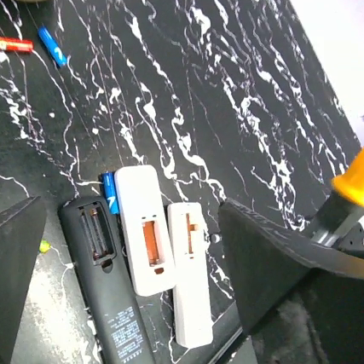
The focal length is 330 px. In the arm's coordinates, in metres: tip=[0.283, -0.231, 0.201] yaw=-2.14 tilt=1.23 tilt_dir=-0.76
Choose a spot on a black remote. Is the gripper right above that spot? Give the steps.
Black remote: at (107, 287)
Where the gripper would land: (35, 238)
Offset right in the picture: about 0.068 m
Offset up in the picture: about -0.043 m
Picture right, in the arm's axes = (cos(yaw), sin(yaw)) = (cos(-2.14), sin(-2.14)) = (-0.539, -0.842)
Picture up, in the arm's axes = (-sin(yaw), cos(yaw)) = (0.842, -0.539)
Move = offset right * picture right + offset up * picture up = 0.068 * (-0.539, -0.842) + (-0.043) * (0.842, -0.539) = (-0.073, -0.034) m
Target = tip + move = (0.283, -0.231) + (-0.073, -0.034) = (0.210, -0.265) m
Distance to move = sqrt((-0.073)^2 + (-0.034)^2) = 0.081 m
Lined up (within 0.02 m)? 0.081 >= 0.02, so no
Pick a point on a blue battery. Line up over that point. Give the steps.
Blue battery: at (109, 191)
Where the gripper would land: (35, 238)
Offset right in the picture: about 0.070 m
Offset up in the picture: about 0.051 m
Picture right, in the arm's axes = (cos(yaw), sin(yaw)) = (cos(-2.14), sin(-2.14)) = (-0.539, -0.842)
Picture up, in the arm's axes = (-sin(yaw), cos(yaw)) = (0.842, -0.539)
Move = offset right * picture right + offset up * picture up = 0.070 * (-0.539, -0.842) + 0.051 * (0.842, -0.539) = (0.005, -0.086) m
Target = tip + move = (0.283, -0.231) + (0.005, -0.086) = (0.288, -0.317) m
Distance to move = sqrt(0.005^2 + (-0.086)^2) = 0.086 m
Lined up before moving (within 0.02 m)? 0.086 >= 0.02, so no
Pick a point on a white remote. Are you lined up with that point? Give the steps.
White remote: at (146, 228)
Where the gripper would land: (35, 238)
Offset right in the picture: about 0.109 m
Offset up in the picture: about 0.015 m
Picture right, in the arm's axes = (cos(yaw), sin(yaw)) = (cos(-2.14), sin(-2.14)) = (-0.539, -0.842)
Picture up, in the arm's axes = (-sin(yaw), cos(yaw)) = (0.842, -0.539)
Move = offset right * picture right + offset up * picture up = 0.109 * (-0.539, -0.842) + 0.015 * (0.842, -0.539) = (-0.046, -0.100) m
Target = tip + move = (0.283, -0.231) + (-0.046, -0.100) = (0.237, -0.331) m
Distance to move = sqrt((-0.046)^2 + (-0.100)^2) = 0.110 m
Lined up (within 0.02 m)? 0.110 >= 0.02, so no
